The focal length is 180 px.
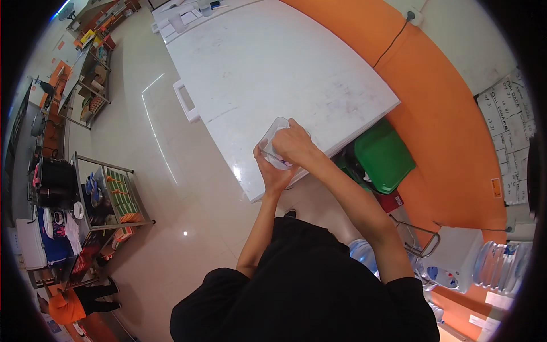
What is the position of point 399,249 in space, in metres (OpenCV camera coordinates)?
(0.230, 0.132, 0.240)

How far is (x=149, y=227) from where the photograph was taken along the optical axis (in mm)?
1421

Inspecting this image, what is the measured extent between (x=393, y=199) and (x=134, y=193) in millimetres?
2493

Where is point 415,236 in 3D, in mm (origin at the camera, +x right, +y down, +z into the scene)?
(1373, 575, 1214)

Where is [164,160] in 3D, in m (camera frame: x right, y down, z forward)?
(-1.074, -0.165, 1.499)

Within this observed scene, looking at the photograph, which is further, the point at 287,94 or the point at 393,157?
the point at 393,157

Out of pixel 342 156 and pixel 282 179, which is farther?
pixel 342 156

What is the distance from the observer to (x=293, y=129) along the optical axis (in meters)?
0.391

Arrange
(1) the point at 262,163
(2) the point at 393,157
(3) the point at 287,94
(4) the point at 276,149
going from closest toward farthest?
(4) the point at 276,149 < (1) the point at 262,163 < (3) the point at 287,94 < (2) the point at 393,157

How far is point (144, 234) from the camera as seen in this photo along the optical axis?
1378 millimetres

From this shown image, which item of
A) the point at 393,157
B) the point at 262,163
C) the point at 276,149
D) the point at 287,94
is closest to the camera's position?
the point at 276,149

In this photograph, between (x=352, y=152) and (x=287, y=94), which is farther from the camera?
(x=352, y=152)

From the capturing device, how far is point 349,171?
107.8 centimetres

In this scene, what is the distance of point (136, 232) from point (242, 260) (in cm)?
164.1

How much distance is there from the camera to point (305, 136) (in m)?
0.374

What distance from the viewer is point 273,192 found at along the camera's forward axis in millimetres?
471

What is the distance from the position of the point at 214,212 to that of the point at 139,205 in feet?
2.849

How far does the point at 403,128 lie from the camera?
2.680 ft

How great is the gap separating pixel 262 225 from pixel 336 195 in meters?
0.214

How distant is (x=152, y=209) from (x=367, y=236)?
182.6cm

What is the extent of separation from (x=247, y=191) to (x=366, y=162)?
28.44 inches

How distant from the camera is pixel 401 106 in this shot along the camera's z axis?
708 mm

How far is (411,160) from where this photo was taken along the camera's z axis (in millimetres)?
910
